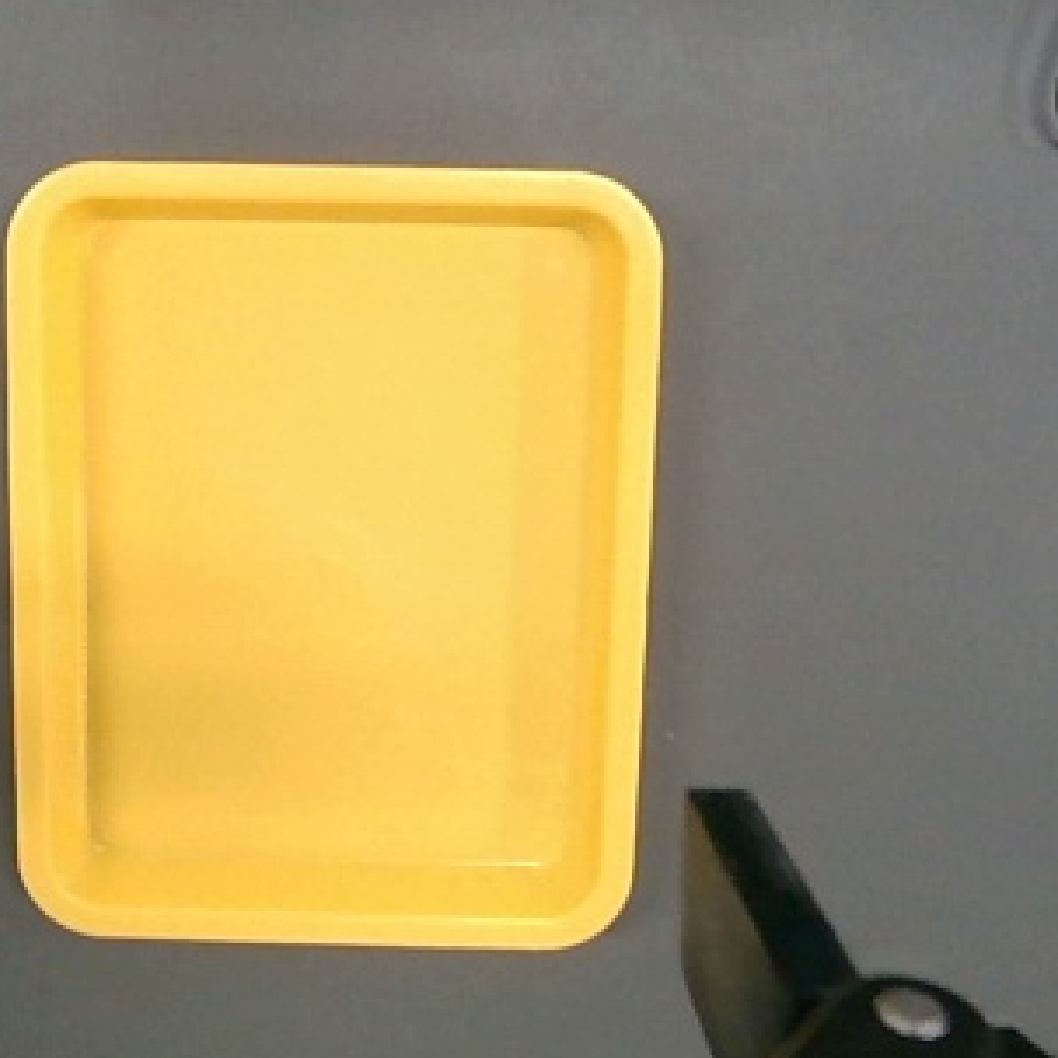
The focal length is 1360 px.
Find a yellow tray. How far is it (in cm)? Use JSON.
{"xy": [333, 410], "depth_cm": 58.1}
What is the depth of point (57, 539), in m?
0.574
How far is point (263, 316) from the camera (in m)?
0.576
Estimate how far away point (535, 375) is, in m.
0.576
